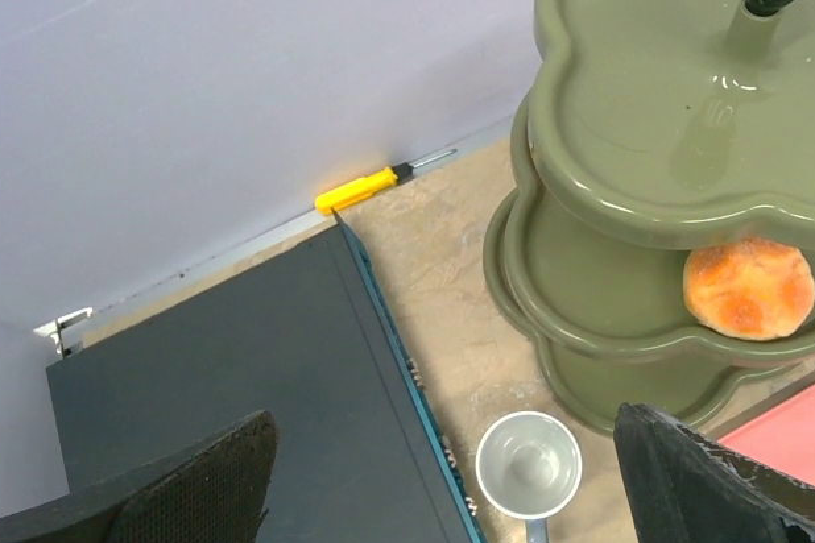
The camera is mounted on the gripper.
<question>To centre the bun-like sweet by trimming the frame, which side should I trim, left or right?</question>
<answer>Left.</answer>
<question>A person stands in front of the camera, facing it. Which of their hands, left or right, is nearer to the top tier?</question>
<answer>Left.</answer>
